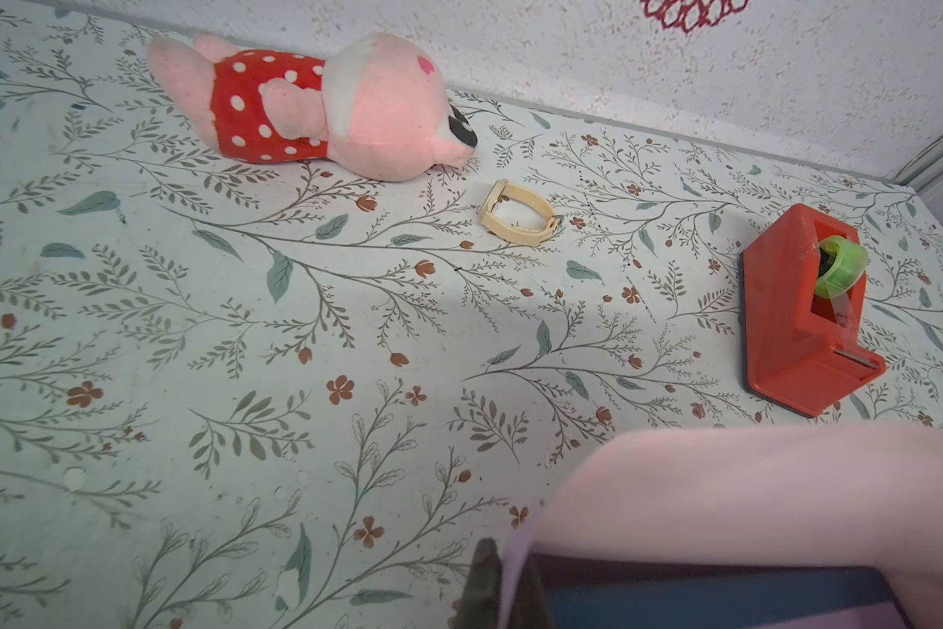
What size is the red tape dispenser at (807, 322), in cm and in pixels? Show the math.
Physical span ≈ 15.9 cm
Edges: (788, 210), (822, 411)
Span in the image = √((822 − 788)² + (411 − 210)²) = 204 px
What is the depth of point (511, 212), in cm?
34.2
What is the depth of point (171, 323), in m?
0.233
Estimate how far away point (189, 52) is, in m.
0.239
